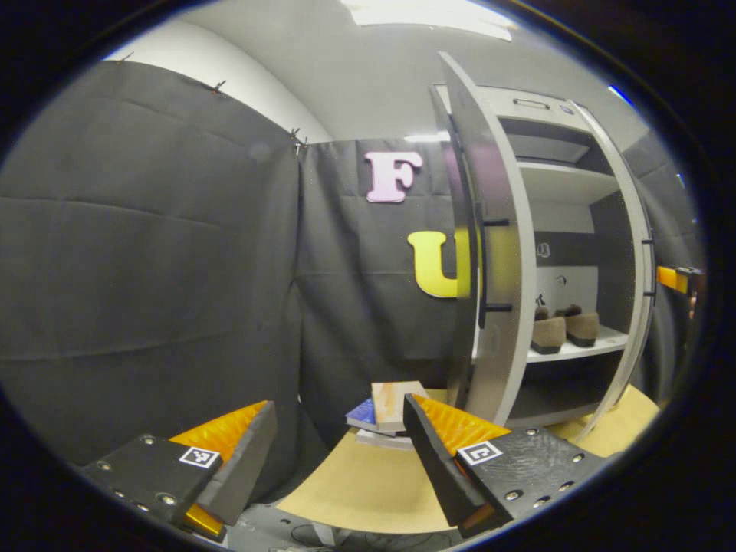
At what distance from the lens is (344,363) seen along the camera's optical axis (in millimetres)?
1050

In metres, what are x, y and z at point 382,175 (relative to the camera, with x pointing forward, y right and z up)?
(1.107, 0.087, 0.553)

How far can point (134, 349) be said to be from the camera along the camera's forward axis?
0.39 metres

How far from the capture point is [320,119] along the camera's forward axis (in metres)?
2.32

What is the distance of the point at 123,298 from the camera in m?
0.38

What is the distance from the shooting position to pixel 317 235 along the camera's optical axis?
1095 millimetres

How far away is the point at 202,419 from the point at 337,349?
0.68 metres

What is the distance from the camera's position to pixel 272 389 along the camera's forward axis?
88.1cm

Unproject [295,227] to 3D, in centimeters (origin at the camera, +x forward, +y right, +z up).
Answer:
(110.3, -33.9, 26.5)

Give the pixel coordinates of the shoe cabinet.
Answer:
[560, 230]

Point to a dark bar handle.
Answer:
(484,264)

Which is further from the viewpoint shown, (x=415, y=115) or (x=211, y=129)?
(x=415, y=115)

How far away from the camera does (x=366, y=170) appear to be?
3.649ft

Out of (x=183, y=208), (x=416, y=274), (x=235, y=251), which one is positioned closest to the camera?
(x=183, y=208)

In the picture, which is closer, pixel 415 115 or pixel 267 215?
pixel 267 215

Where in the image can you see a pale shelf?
(570, 350)

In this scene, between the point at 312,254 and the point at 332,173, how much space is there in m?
0.49

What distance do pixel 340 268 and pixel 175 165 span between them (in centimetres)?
81.3

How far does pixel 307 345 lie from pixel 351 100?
2677mm

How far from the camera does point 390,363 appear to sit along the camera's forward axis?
3.364ft

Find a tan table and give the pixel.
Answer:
(361,491)
